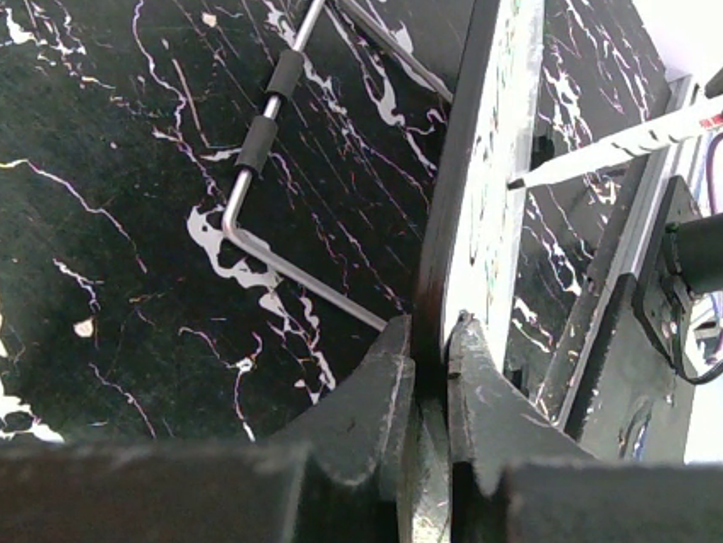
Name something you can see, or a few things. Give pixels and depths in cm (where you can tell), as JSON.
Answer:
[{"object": "whiteboard", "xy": [489, 123]}, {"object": "bent wire bracket", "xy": [284, 92]}, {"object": "marker", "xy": [613, 143], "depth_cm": 21.9}]

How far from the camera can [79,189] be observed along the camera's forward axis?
224 millimetres

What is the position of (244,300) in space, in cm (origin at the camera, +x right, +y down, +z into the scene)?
(-4.3, 1.1, 25.7)

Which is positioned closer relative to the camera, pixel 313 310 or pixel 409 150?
pixel 313 310

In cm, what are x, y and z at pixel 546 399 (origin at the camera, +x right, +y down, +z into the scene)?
(10.9, 7.5, 38.2)

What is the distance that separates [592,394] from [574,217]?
0.408 ft

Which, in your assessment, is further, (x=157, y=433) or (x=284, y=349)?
(x=284, y=349)

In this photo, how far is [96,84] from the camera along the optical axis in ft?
0.777

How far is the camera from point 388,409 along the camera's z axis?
94mm

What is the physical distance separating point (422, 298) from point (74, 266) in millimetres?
145

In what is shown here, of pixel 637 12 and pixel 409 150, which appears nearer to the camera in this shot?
pixel 409 150

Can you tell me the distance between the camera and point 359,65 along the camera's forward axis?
33.4 centimetres

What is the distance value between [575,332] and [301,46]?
0.810 feet

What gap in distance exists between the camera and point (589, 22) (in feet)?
1.820

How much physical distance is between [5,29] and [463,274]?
0.178 metres

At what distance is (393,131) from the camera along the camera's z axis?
340mm

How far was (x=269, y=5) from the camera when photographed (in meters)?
0.301

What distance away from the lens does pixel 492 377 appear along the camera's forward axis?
0.107 metres
